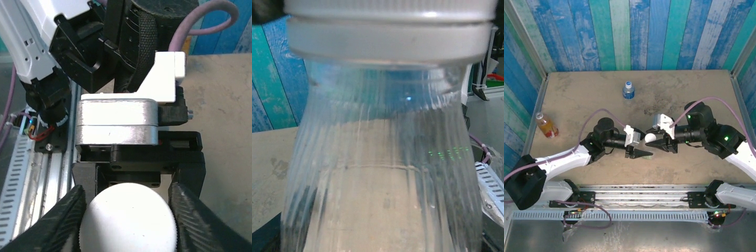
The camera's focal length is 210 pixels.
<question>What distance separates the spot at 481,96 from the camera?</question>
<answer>About 68 cm.</answer>
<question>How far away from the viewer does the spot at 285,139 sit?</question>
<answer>About 58 cm.</answer>
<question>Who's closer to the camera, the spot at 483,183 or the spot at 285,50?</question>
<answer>The spot at 483,183.</answer>
